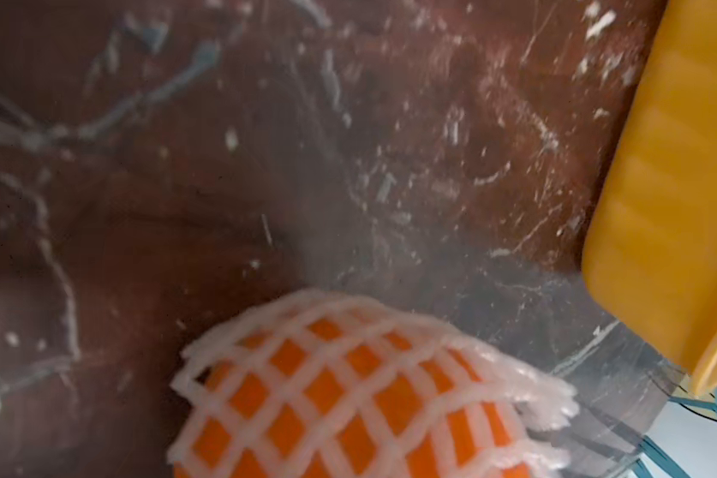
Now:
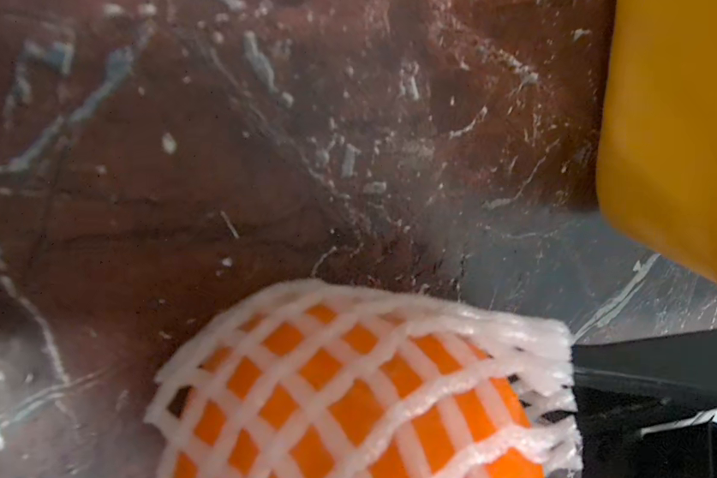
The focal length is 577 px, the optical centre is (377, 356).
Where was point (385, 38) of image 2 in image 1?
[442, 82]
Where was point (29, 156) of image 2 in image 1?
[100, 125]
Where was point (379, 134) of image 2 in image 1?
[415, 168]
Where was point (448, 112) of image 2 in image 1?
[478, 161]
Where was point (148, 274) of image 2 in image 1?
[180, 262]
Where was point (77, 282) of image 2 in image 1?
[112, 258]
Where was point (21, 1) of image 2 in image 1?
out of view
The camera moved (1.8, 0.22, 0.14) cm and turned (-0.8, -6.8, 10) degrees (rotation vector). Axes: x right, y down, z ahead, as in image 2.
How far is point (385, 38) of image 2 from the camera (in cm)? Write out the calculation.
In image 1: (442, 82)
Lens distortion: small, but non-square pixels can throw off triangulation
Depth ≈ 12.8 cm
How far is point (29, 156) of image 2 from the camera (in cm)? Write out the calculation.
In image 1: (100, 125)
Lens distortion: small, but non-square pixels can throw off triangulation
Depth ≈ 9.1 cm
